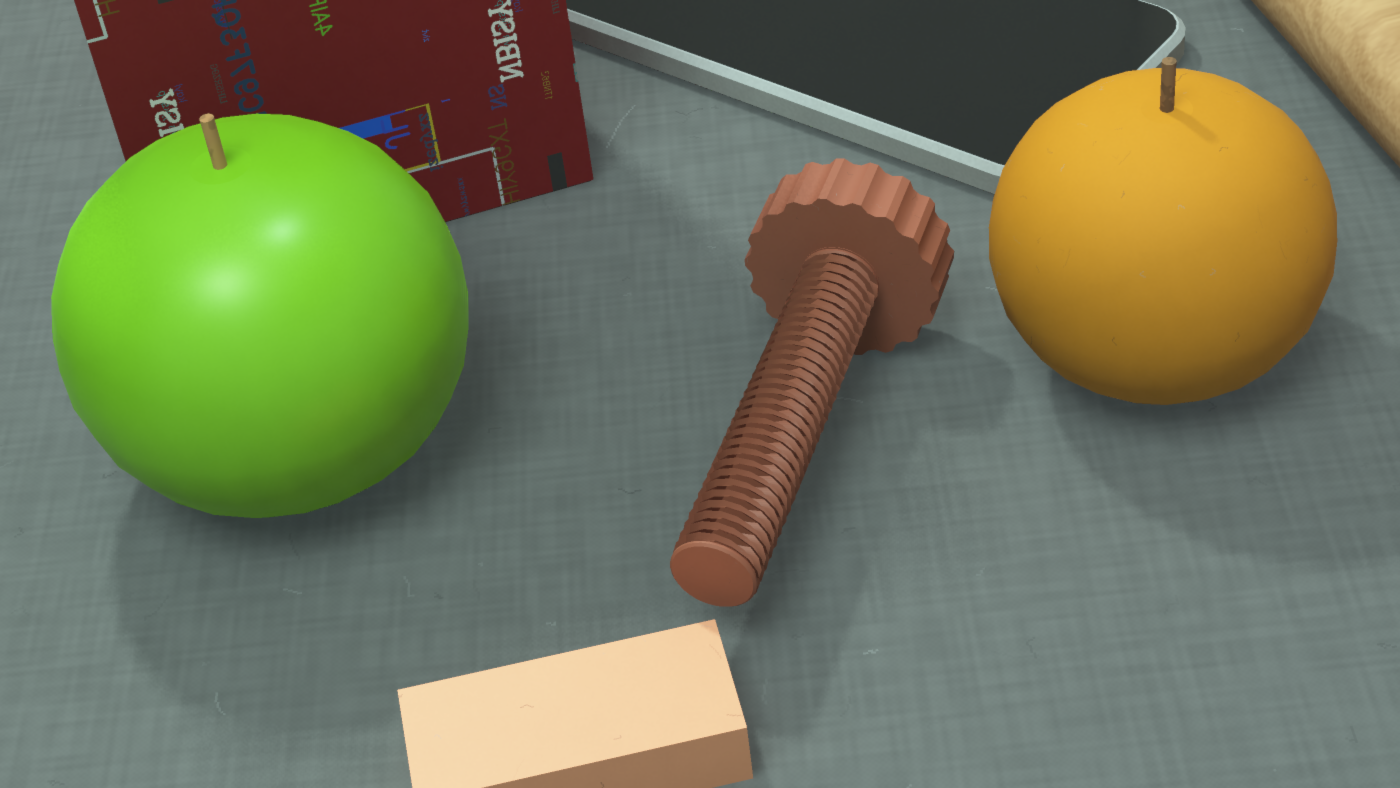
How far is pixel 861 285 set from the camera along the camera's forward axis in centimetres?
44.6

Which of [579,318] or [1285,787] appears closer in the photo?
[1285,787]

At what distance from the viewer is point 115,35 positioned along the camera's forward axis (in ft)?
1.492

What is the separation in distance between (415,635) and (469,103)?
124 millimetres

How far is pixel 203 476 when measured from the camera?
413mm

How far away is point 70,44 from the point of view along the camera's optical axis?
575 mm

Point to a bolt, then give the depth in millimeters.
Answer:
[833,298], 440 millimeters

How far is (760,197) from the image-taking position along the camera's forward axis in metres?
0.506

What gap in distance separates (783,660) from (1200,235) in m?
0.102

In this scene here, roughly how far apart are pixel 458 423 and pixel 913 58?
5.43 inches

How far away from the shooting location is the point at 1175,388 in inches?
16.68

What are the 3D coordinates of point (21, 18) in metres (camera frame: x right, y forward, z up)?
(-0.168, 0.586, 0.093)

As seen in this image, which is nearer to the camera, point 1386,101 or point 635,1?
point 1386,101

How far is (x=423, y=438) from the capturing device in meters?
0.435

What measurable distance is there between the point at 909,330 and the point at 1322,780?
122mm

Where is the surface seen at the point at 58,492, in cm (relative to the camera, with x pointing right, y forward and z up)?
(-12.4, 45.8, -1.9)

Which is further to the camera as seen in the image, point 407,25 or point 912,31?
point 912,31

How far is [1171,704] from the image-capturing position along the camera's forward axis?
395 mm
